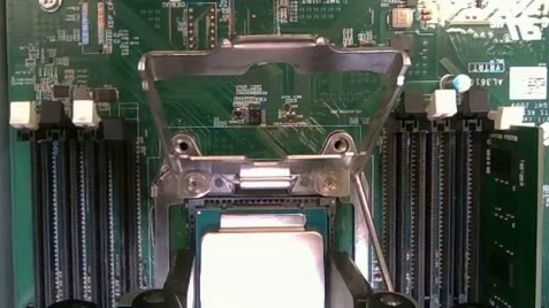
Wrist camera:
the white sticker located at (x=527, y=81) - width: 1.4 centimeters
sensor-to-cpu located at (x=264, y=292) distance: 15.6 centimeters
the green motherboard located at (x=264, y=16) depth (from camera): 16.1 centimeters
